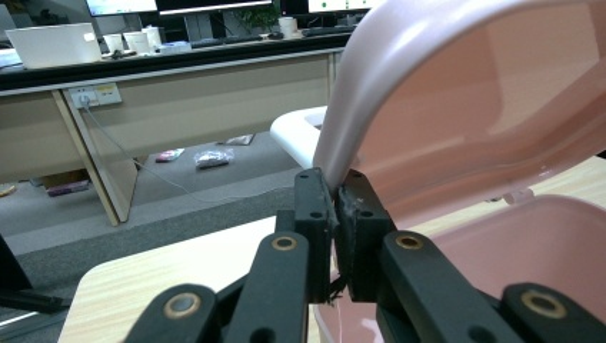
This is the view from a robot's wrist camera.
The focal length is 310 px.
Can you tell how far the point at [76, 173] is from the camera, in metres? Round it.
1.9
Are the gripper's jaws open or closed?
Closed, pinching an edge
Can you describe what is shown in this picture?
A black gripper grasps the rim of a raised pink lid on a pink container on a light wooden table, with an office desk and monitors in the background.
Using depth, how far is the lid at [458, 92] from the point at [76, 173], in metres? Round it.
2.2
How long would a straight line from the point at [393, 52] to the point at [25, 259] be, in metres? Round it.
1.8
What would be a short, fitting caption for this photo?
Robot gripper holding a pink lid
